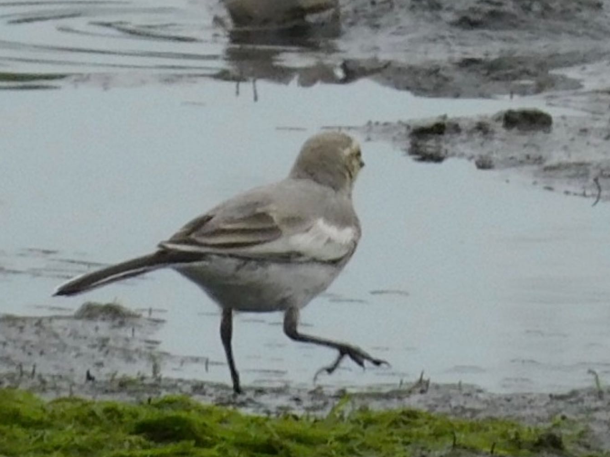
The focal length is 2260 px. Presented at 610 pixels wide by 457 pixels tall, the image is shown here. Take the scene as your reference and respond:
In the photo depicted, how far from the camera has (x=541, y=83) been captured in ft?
49.5

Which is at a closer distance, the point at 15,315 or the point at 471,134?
the point at 15,315

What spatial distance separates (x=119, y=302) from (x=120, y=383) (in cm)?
165

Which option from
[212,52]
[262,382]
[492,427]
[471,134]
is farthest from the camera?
[212,52]

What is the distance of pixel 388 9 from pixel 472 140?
3.91 m

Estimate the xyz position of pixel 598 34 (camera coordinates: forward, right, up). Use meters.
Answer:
(16.66, 2.15, 1.42)

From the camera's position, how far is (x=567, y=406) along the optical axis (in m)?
7.91

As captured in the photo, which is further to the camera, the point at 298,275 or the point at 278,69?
the point at 278,69

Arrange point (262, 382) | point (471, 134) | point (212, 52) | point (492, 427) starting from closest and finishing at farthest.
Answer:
point (492, 427) < point (262, 382) < point (471, 134) < point (212, 52)

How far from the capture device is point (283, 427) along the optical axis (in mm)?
6743

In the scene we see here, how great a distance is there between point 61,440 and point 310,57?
9478 millimetres

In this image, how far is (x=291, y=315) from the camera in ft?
27.3

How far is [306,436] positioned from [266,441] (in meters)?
0.20

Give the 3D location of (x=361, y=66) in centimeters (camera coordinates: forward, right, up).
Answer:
(1532, 38, 109)

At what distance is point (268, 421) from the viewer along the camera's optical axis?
683 cm

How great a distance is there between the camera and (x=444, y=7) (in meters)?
16.6

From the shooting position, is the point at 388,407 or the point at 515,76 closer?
the point at 388,407

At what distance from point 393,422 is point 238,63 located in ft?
27.8

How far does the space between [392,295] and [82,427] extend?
3378 mm

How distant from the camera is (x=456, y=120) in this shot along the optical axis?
13367 mm

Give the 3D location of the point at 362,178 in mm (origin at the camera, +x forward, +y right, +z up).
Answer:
(11943, 304, 267)

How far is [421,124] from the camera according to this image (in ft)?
43.4

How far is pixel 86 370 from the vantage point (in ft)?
27.5
